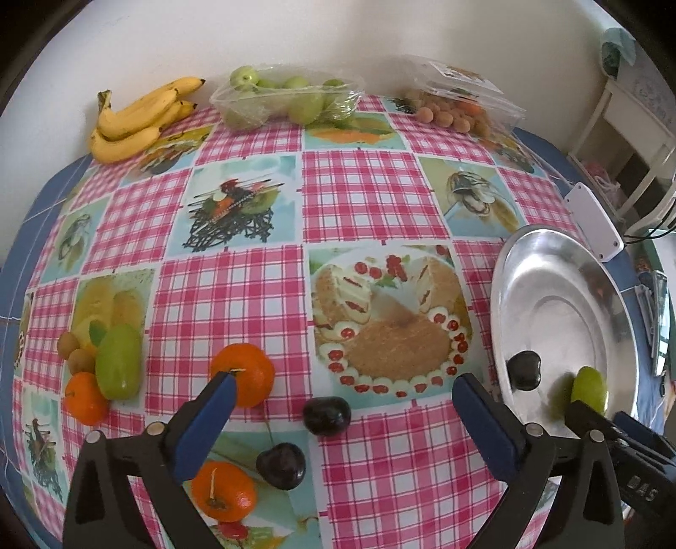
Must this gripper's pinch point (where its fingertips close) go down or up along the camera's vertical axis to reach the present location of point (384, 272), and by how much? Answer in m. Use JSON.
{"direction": "up", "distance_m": 0.053}

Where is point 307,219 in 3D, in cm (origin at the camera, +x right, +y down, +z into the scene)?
(-2.8, -6.3, 20.2)

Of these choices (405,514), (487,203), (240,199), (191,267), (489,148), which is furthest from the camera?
(489,148)

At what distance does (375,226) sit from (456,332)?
10.4 cm

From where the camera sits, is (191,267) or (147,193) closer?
(191,267)

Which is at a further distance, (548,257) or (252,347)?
(548,257)

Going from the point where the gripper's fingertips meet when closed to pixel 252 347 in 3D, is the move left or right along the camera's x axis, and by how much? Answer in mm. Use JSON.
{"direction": "left", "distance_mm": 49}

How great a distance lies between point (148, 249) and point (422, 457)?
267 millimetres

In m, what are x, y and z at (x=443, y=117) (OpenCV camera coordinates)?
(0.145, -0.258, 0.287)

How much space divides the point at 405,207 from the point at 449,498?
0.230 metres

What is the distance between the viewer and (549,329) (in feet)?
0.572

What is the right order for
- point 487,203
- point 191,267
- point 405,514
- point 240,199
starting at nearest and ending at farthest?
1. point 405,514
2. point 191,267
3. point 240,199
4. point 487,203

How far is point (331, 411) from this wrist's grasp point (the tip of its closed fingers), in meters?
0.026

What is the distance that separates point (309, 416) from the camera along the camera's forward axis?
12.5cm

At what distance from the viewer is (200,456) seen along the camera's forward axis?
0.068m

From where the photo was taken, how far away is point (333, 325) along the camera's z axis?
0.546ft

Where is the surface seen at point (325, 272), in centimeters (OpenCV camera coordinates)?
(-1.2, -1.7, 18.1)

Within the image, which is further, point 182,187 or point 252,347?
point 182,187

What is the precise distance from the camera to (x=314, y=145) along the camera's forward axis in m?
0.245

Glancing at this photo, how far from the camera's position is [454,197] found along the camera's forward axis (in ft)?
0.748

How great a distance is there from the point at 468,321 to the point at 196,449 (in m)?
0.181

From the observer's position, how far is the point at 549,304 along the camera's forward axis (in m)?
0.185

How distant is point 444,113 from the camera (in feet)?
0.940

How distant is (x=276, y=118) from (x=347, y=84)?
0.095m

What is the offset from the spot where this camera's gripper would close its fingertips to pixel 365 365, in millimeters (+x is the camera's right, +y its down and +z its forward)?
(14, 8, 26)

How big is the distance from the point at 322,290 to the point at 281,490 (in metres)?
0.129

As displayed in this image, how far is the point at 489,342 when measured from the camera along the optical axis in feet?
0.548
